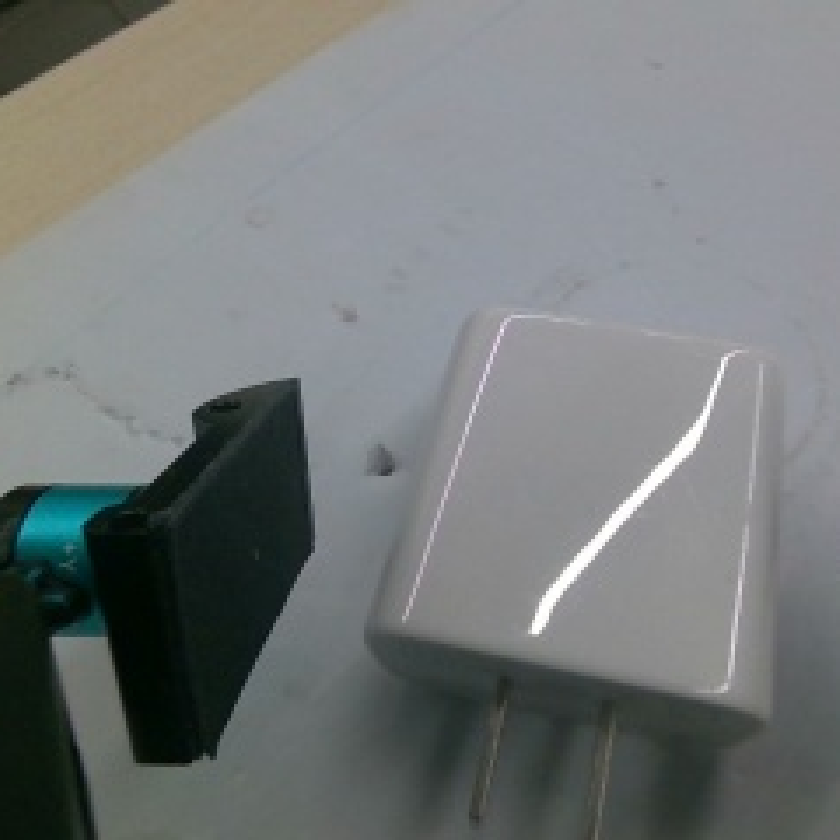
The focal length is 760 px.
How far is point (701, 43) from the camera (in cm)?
18.5
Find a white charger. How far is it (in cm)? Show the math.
Pixel: (572, 603)
Edges: (395, 553), (770, 599)
Span in the image = √((770 − 395)² + (599 − 553)²) = 378 px
Physical span ≈ 4.4 cm
Distance from the camera = focal length × physical span / span in the image = 760 × 4.4 / 378 = 8.8 cm
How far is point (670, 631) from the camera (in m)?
0.084
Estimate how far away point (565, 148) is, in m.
0.165
